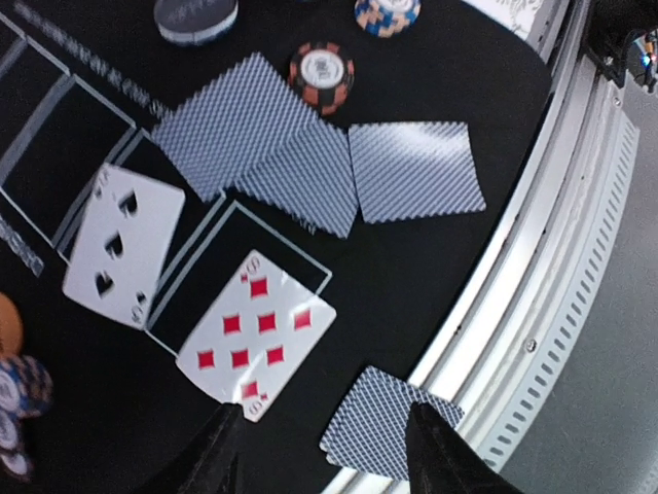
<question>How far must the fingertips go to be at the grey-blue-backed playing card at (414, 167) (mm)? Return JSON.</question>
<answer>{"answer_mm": 166}</answer>
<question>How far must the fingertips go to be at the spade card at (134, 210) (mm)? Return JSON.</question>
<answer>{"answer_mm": 161}</answer>
